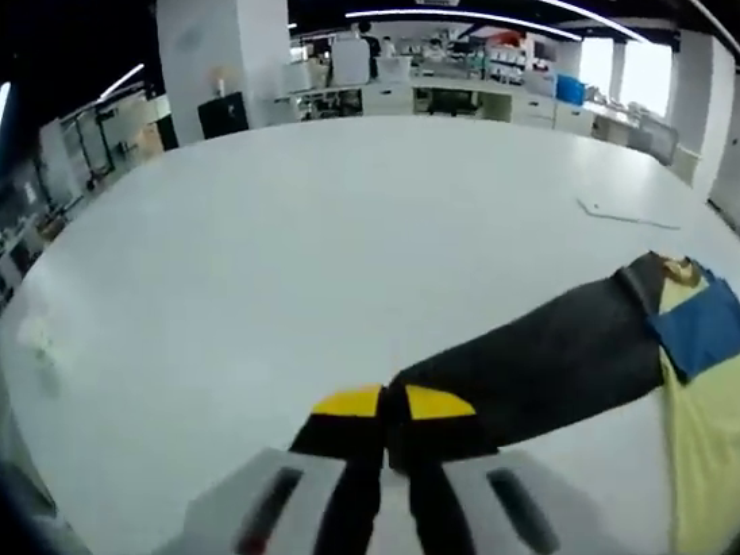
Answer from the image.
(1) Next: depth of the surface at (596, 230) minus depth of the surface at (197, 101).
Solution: roughly -151.6 cm
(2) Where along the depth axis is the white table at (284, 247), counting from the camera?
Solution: roughly 34.5 cm
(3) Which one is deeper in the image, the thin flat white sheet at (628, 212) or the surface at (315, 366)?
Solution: the thin flat white sheet at (628, 212)
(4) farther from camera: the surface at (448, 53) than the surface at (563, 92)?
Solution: yes
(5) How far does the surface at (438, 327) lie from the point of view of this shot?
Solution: roughly 23.9 cm
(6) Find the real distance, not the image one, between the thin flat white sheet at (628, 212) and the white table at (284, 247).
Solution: roughly 58.7 cm
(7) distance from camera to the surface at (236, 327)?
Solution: roughly 25.7 cm
